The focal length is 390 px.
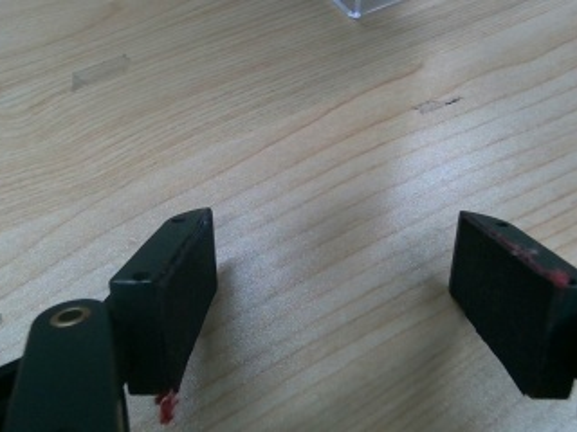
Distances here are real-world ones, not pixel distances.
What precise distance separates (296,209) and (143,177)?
0.05 meters

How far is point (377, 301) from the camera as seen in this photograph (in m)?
0.10

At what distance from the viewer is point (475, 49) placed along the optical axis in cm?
15.5

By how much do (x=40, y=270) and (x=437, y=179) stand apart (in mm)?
121

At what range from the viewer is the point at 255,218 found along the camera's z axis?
0.12 meters

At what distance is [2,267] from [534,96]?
0.606ft

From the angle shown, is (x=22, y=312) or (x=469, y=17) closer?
(x=22, y=312)

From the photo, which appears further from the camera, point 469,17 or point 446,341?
point 469,17

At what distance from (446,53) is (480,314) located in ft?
0.38

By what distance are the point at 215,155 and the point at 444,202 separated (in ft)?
0.25

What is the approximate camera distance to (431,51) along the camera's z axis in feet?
0.51

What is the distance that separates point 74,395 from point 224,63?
131mm

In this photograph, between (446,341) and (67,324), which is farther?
(446,341)

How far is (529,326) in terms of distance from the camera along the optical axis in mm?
67

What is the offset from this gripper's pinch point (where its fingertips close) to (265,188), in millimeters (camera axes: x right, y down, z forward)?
(-19, -16, 10)

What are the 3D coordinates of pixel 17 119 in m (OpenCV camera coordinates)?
(-0.095, -0.034, 0.138)

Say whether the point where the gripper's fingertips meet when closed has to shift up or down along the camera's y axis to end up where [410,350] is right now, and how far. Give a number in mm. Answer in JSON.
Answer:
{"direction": "down", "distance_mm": 27}

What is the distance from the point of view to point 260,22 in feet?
0.54

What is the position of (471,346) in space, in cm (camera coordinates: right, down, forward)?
(4.7, 3.4, 9.9)

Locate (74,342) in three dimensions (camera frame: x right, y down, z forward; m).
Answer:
(-0.032, 0.019, 0.058)

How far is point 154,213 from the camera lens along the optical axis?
0.12 meters

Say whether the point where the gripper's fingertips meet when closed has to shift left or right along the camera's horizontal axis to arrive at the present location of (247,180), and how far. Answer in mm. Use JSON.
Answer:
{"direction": "left", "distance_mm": 25}

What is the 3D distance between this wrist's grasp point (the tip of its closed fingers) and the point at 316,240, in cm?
0.4

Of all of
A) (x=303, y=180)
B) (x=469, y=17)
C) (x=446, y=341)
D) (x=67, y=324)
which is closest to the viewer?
(x=67, y=324)

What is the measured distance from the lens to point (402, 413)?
9.2 centimetres

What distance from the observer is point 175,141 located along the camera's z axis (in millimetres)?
133

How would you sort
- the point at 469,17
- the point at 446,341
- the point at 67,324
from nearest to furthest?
1. the point at 67,324
2. the point at 446,341
3. the point at 469,17
